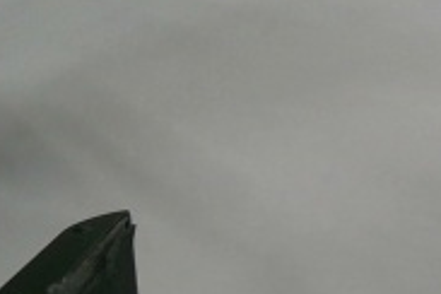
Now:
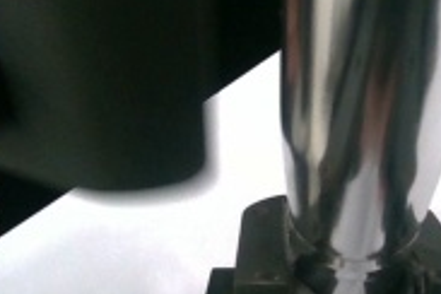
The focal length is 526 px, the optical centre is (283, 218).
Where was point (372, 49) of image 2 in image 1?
moved
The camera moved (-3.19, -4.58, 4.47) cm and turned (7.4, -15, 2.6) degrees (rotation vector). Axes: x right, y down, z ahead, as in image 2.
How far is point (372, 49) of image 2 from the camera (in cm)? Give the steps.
In image 1: it moved, so can't triangulate
Depth by eye ≈ 5.2 cm
